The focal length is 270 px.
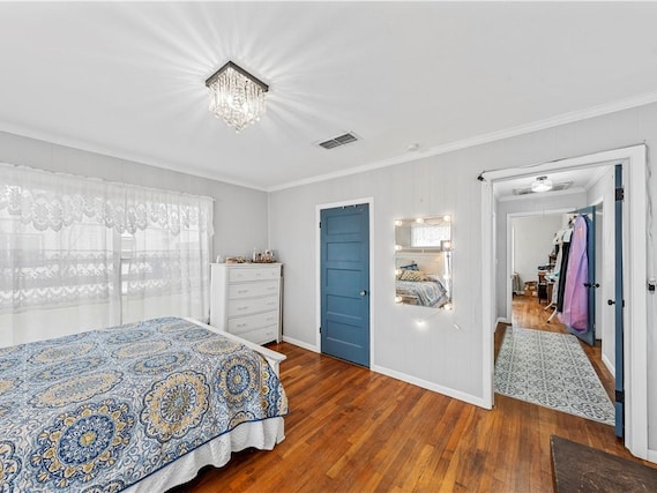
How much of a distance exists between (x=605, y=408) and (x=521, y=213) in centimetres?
334

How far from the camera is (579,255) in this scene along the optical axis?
423 centimetres

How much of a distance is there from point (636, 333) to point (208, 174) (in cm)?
450

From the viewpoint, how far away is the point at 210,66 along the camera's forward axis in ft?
5.15

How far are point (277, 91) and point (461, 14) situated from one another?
112cm

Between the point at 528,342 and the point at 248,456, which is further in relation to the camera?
the point at 528,342

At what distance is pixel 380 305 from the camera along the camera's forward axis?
323cm

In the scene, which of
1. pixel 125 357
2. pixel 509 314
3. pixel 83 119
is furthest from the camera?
pixel 509 314

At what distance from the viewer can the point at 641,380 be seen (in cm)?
186

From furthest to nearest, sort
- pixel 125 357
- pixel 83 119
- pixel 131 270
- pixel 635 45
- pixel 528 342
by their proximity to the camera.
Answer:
pixel 528 342, pixel 131 270, pixel 83 119, pixel 125 357, pixel 635 45

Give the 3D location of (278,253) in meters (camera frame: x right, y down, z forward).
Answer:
(-0.82, 0.12, 4.40)

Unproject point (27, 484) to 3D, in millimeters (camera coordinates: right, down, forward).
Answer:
(-1261, 996, 1118)

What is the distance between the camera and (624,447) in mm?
1945

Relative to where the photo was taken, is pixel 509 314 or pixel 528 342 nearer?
pixel 528 342

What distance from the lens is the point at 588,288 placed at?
4.01 m

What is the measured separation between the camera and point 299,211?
408 cm

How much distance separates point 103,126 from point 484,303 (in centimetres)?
376

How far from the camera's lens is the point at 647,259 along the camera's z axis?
73.0 inches

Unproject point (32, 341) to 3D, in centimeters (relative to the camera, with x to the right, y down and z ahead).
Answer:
(-264, 85, 239)

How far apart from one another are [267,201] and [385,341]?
113 inches

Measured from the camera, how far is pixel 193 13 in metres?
1.21

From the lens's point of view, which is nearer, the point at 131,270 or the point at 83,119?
the point at 83,119

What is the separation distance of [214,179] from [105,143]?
1.27 meters
